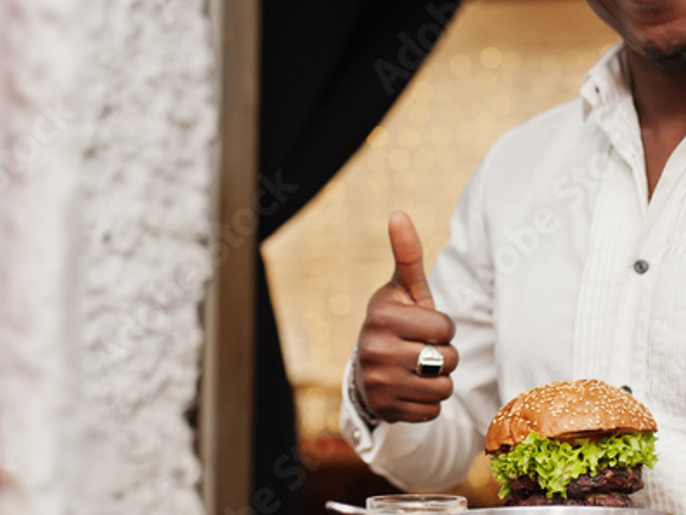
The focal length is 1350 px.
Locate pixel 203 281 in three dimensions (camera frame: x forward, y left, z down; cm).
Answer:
(314, 32, 6)

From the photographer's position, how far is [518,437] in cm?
128

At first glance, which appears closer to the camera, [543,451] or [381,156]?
[543,451]

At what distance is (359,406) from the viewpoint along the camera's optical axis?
5.06ft

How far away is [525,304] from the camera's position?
5.12ft

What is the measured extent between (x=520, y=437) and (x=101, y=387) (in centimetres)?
167

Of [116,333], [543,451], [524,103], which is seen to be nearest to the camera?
[543,451]

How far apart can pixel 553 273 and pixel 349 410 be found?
283 millimetres

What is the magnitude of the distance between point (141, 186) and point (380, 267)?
4.38m

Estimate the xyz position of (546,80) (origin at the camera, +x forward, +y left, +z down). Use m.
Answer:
(7.07, -1.07, -0.93)

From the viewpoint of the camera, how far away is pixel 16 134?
9.02ft

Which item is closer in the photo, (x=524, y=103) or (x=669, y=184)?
(x=669, y=184)

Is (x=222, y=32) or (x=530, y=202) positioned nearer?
(x=530, y=202)

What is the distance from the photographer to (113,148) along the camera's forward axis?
2846 millimetres

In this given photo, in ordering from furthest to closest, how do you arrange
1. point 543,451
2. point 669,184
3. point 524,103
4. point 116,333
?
point 524,103 > point 116,333 > point 669,184 > point 543,451

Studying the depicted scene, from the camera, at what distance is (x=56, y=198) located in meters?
2.72

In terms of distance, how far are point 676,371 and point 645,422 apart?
0.47 ft

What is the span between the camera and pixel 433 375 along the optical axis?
4.58ft

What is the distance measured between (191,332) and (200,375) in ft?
0.39

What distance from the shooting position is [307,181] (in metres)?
3.44

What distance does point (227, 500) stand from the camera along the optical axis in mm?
3206

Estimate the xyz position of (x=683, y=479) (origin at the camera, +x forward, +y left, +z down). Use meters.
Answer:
(1.36, -0.34, 0.22)

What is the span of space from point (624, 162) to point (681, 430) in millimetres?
334
